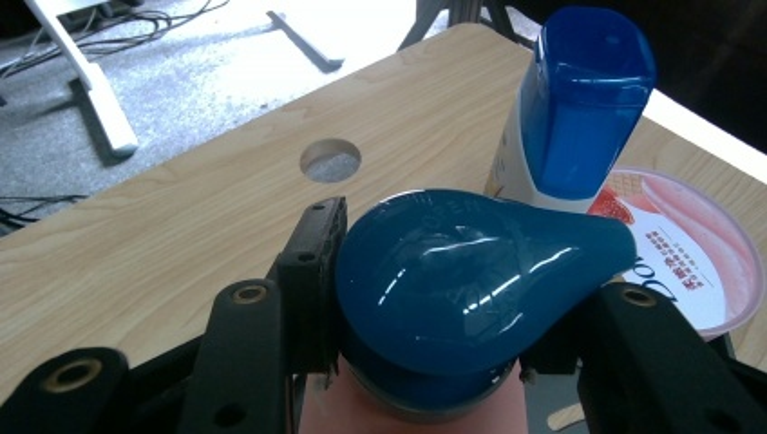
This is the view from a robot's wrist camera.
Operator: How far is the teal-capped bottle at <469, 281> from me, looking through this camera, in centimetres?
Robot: 7.2
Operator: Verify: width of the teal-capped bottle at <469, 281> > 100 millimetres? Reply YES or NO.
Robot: NO.
